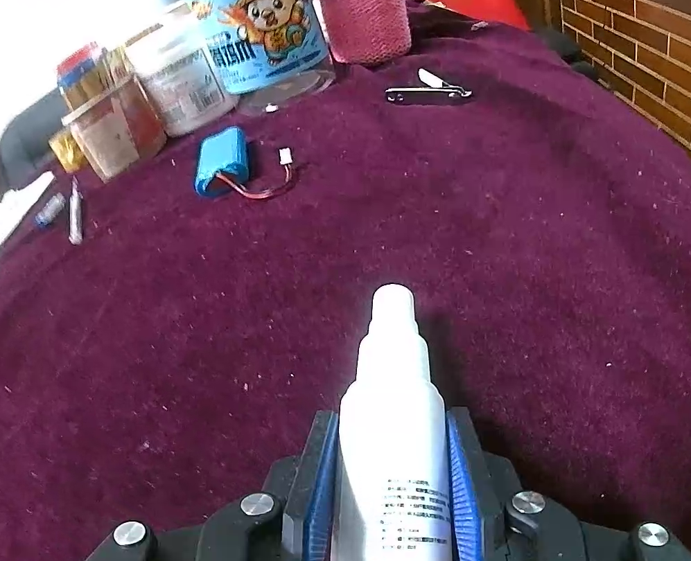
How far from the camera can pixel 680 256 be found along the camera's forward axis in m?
0.13

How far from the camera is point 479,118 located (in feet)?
0.79

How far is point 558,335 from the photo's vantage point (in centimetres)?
13.1

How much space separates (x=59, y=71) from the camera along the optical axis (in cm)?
29.6

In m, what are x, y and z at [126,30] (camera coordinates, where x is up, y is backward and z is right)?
(0.982, -1.292, -0.869)

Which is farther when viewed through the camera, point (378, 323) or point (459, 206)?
point (459, 206)

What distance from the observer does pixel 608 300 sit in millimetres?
133

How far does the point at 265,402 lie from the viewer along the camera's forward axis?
0.488 ft

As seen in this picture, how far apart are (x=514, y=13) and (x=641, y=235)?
997 millimetres

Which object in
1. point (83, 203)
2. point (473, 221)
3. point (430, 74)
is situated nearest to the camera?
point (473, 221)

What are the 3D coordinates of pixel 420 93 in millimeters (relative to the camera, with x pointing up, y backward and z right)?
(131, -273, 49)

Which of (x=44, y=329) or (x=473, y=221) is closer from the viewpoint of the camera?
(x=473, y=221)

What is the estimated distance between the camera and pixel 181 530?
0.07 m

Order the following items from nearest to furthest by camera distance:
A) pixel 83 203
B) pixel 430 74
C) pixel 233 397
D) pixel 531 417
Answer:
pixel 531 417 → pixel 233 397 → pixel 430 74 → pixel 83 203

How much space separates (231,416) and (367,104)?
0.765 feet

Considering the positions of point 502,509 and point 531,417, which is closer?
point 502,509

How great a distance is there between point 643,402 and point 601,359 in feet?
0.07

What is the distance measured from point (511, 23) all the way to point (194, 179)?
3.060 feet

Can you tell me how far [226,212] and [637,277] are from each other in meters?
0.22

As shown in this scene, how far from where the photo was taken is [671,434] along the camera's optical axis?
94mm

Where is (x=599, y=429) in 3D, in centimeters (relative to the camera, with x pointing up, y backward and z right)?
(-4.4, -10.5, 7.5)

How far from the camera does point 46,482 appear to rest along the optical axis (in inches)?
5.92

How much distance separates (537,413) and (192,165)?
0.988 ft
